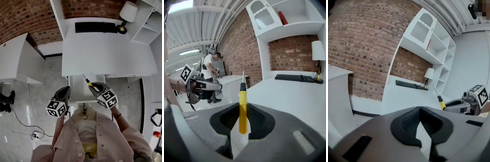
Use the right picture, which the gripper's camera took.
How much farther the surface at (433, 46) is than the surface at (416, 45) from the camera: 283 mm.
From where the picture was taken, the screwdriver at pixel (440, 102) is about 161 mm away.
A straight line from the surface at (448, 58) to the surface at (416, 45) would be 818 mm long.
